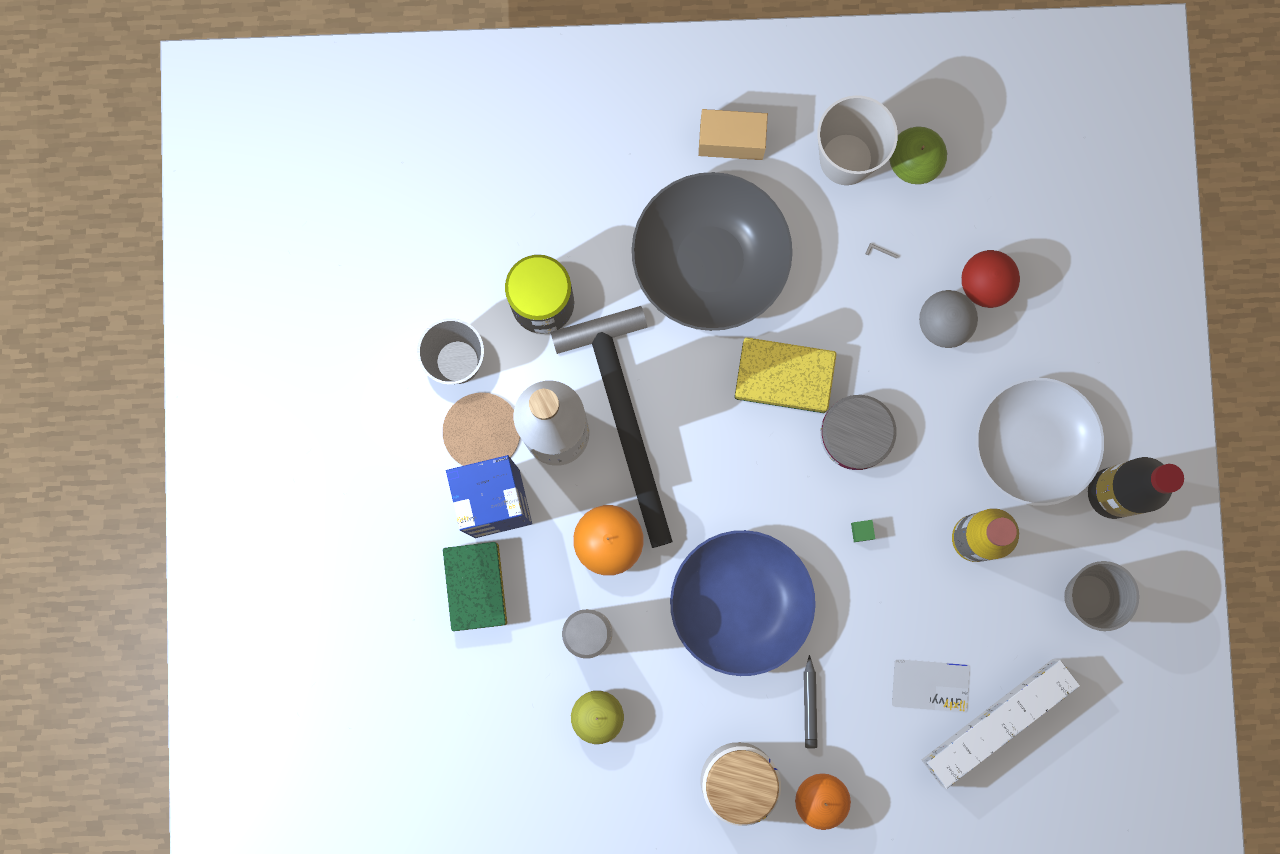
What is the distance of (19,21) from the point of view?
314.4 centimetres

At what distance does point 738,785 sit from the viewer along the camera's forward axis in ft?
6.697

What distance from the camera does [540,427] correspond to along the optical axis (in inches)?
76.57

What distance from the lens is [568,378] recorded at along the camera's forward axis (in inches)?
85.96

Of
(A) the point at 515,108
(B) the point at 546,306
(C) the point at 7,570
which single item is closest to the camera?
(B) the point at 546,306

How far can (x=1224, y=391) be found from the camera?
3.082m

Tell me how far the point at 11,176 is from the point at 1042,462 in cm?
184.2

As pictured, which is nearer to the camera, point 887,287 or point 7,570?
point 887,287

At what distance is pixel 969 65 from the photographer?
2222 millimetres

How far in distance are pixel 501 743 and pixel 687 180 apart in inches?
26.78

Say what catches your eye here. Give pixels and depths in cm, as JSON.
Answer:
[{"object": "box", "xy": [732, 134], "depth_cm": 215.5}, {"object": "hammer", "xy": [621, 406], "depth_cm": 215.4}]

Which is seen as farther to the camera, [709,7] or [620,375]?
[709,7]

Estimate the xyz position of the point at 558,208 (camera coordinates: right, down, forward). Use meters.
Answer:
(-0.096, -0.257, 2.204)

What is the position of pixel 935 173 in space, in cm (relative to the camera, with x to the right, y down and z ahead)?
(34.1, -29.3, 216.3)

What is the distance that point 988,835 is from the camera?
213.0 centimetres

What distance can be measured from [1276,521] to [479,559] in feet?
5.045

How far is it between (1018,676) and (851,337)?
0.435 metres

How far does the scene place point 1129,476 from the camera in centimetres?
201.5
